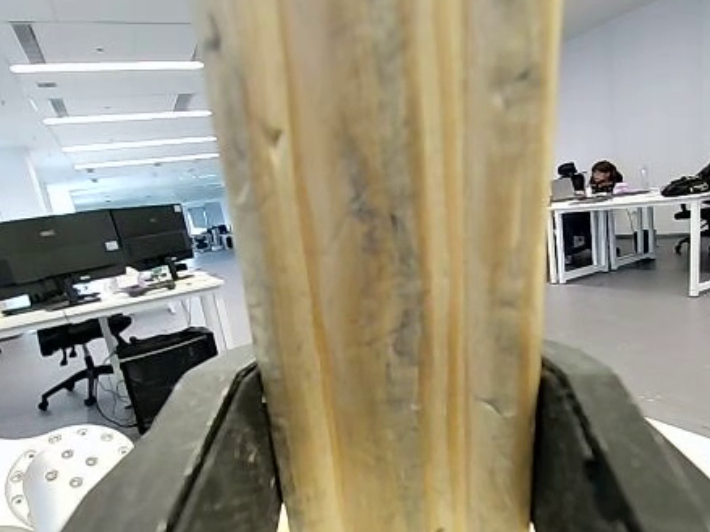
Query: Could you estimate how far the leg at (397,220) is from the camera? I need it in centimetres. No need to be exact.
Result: ~7 centimetres
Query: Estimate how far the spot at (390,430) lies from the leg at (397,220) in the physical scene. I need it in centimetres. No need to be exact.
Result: ~3 centimetres
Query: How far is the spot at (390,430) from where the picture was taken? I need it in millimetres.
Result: ~73 millimetres
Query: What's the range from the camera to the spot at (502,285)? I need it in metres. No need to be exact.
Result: ~0.07 metres
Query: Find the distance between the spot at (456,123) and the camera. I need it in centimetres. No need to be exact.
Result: ~6 centimetres
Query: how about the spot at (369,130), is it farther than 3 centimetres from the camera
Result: yes
